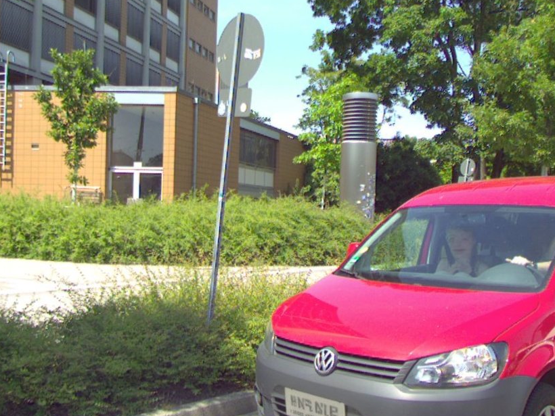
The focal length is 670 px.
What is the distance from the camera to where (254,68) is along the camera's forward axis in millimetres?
5573

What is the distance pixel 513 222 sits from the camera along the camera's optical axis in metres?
6.29

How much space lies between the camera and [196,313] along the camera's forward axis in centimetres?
585

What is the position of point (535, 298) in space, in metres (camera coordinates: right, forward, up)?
(1.39, 3.88, -0.48)

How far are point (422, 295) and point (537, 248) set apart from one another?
1.54 m

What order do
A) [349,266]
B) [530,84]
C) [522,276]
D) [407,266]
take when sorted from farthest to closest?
1. [530,84]
2. [349,266]
3. [407,266]
4. [522,276]

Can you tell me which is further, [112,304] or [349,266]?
[112,304]

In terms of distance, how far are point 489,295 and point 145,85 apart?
1999cm

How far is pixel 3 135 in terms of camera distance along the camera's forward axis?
23.0 meters

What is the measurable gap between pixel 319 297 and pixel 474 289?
915 millimetres

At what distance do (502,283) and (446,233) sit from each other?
1821mm

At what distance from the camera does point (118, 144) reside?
78.7 ft

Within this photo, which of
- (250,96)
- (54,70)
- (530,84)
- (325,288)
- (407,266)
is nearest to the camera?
(325,288)

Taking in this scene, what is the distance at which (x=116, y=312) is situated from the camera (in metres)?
5.56

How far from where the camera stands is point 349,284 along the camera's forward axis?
4.45m

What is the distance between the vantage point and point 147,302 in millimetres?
5261

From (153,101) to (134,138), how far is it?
326cm

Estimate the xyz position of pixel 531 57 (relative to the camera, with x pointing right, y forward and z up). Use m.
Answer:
(4.08, 11.61, 2.35)

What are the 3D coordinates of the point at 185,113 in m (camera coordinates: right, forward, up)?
(-3.24, 23.23, 3.15)

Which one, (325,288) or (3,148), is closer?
(325,288)

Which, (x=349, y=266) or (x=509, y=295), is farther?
(x=349, y=266)

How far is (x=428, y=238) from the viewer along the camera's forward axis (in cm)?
594

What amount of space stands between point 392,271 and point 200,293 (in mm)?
2156
